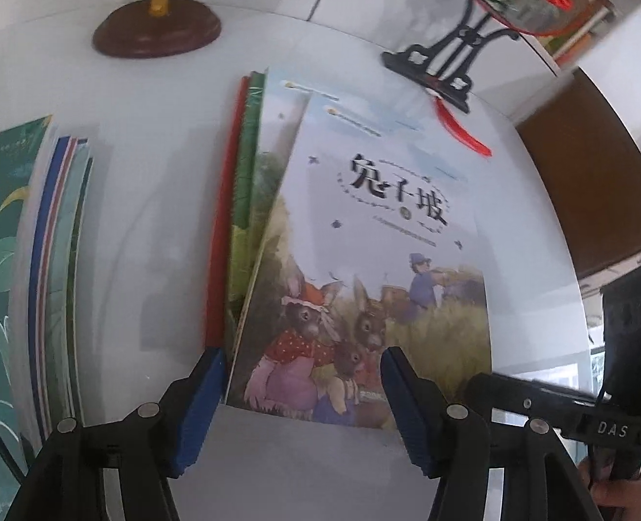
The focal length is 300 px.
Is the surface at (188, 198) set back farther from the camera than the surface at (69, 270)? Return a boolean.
True
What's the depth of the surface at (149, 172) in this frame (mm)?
Around 155 millimetres
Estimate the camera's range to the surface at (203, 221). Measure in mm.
Around 159 millimetres
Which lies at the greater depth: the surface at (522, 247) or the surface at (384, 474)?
The surface at (522, 247)
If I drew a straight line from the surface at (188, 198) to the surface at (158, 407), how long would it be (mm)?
Around 124 millimetres
